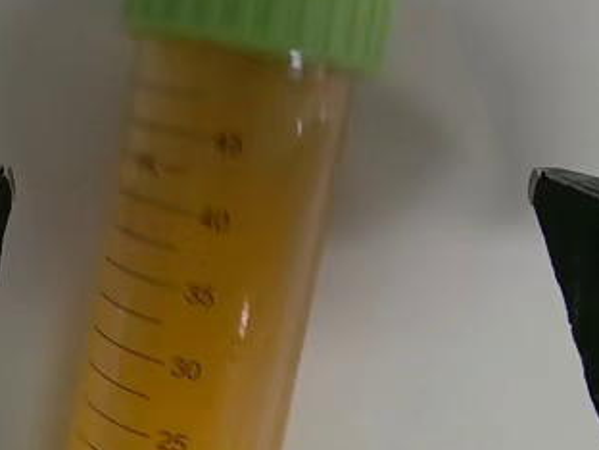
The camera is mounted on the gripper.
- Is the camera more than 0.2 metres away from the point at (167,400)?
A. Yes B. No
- B
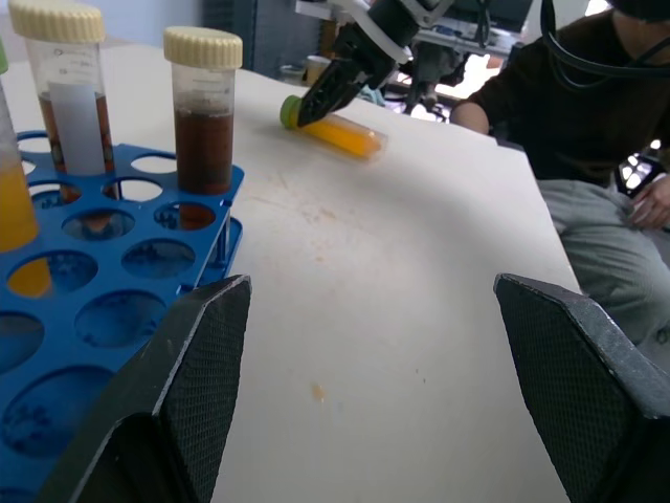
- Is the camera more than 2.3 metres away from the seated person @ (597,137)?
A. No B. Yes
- A
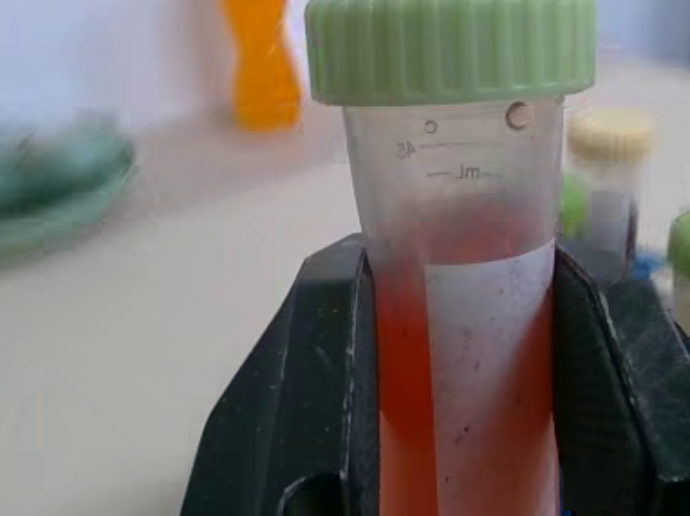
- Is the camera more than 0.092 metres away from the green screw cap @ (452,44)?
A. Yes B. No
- B
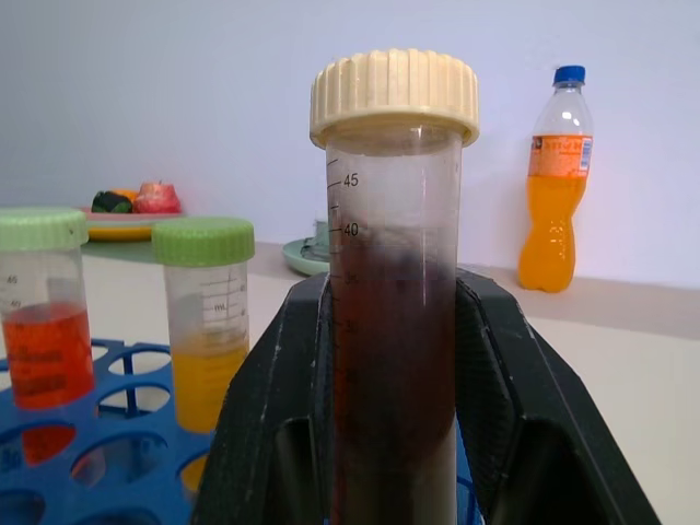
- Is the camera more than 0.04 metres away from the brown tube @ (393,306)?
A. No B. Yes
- B
